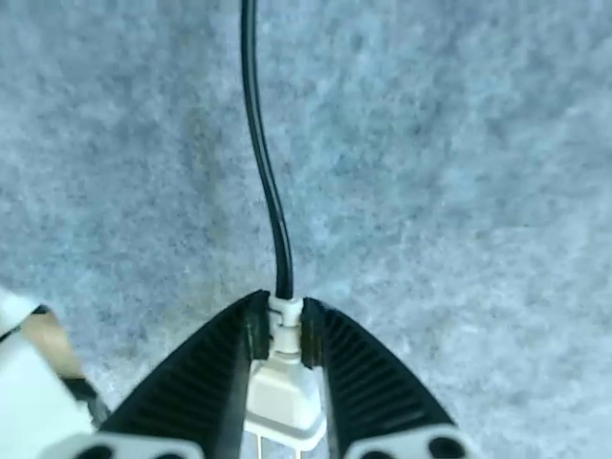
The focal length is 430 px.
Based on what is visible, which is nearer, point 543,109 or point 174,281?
point 543,109

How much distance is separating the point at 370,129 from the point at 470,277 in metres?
0.05

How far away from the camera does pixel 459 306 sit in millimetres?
132

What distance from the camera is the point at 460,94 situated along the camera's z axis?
10.5cm

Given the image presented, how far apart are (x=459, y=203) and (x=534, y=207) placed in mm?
20

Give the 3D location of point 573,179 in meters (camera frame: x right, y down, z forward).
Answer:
(0.067, -0.013, 0.112)

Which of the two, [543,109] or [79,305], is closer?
[543,109]

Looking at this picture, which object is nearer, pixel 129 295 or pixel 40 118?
pixel 40 118

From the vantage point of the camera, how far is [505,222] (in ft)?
0.39

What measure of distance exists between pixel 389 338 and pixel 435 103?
74 millimetres

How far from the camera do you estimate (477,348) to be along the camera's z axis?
138 mm

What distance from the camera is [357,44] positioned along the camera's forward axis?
10.1 centimetres

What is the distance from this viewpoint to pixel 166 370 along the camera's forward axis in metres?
0.09

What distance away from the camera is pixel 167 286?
13.5cm

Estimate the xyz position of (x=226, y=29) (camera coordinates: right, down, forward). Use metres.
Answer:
(-0.021, -0.047, 0.101)

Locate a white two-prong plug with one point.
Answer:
(282, 391)

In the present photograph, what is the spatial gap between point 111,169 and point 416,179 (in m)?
0.08

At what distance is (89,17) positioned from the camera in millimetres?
101
